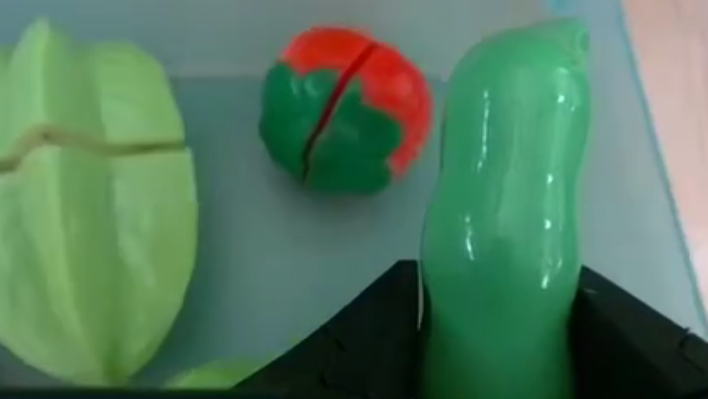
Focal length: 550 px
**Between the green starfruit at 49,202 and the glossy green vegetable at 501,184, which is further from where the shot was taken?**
The green starfruit

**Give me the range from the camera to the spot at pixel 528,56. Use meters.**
Approximately 0.083 m

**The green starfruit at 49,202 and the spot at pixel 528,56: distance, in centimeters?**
Approximately 9.3 cm

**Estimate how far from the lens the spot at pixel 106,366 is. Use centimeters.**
Approximately 11.8 cm

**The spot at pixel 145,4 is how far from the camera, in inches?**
Approximately 6.7 in

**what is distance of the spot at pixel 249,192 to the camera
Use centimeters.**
Approximately 15.8 cm

